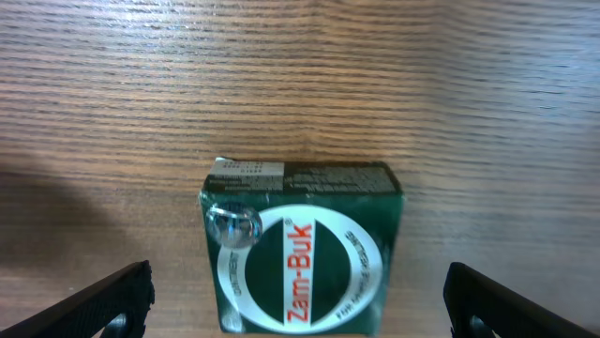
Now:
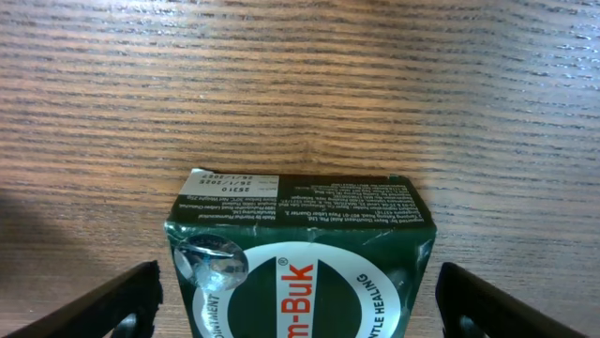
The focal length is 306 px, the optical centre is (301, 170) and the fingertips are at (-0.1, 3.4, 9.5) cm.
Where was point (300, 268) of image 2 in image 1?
[302, 227]
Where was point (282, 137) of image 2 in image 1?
[286, 131]
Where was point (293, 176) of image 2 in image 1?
[296, 163]
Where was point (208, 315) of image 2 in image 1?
[229, 272]
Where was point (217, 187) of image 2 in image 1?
[236, 169]
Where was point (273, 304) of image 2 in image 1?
[280, 260]
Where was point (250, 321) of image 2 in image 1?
[262, 277]
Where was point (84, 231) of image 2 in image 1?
[125, 213]
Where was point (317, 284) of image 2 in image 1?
[315, 241]
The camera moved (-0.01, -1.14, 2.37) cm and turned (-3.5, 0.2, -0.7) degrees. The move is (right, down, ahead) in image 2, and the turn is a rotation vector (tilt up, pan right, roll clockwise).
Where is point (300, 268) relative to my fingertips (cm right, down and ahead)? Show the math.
Same point in image 1: (302, 227)
Lens distortion: small
Corrected for the turn = (302, 227) rotated by (3.5, -0.2, 0.7) degrees = (300, 208)
Parallax in y = 208 - 268 = -60 px
Pixels from centre = 208 - 170 = 38 px
Depth = (focal length * move down - pixels from centre * move ahead) / parallax = (306 * (-1.14) - 38 * 2.37) / (-60) = (-348.84 - 90.06) / (-60) = -438.9 / (-60) = 7.3 cm
Right of the camera = (x - centre x) * depth / focal length = (300 - 301) * 7.3 / 306 = 0.0 cm
Down from the camera = (y - centre y) * depth / focal length = (268 - 170) * 7.3 / 306 = 2.3 cm
Offset = (right, down, depth) - fingertips = (0.0, 2.3, 7.3) - (-0.1, 3.4, 9.5) = (0.1, -1.1, -2.2) cm
Would the fingertips close on that exact spot? no
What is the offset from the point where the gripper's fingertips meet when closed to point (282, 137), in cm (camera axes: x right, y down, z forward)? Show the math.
Same point in image 1: (286, 131)
Lens distortion: small
Corrected for the turn = (286, 131) rotated by (3.5, -0.2, 0.7) degrees = (285, 112)
Parallax in y = 112 - 137 = -25 px
Pixels from centre = 112 - 170 = -58 px
Depth = (focal length * move down - pixels from centre * move ahead) / parallax = (306 * (-1.14) - (-58) * 2.37) / (-25) = (-348.84 - (-137.46)) / (-25) = -211.38 / (-25) = 8.5 cm
Right of the camera = (x - centre x) * depth / focal length = (282 - 301) * 8.5 / 306 = -0.5 cm
Down from the camera = (y - centre y) * depth / focal length = (137 - 170) * 8.5 / 306 = -0.9 cm
Offset = (right, down, depth) - fingertips = (-0.5, -0.9, 8.5) - (-0.1, 3.4, 9.5) = (-0.4, -4.3, -1.0) cm
Would the fingertips close on that exact spot? no
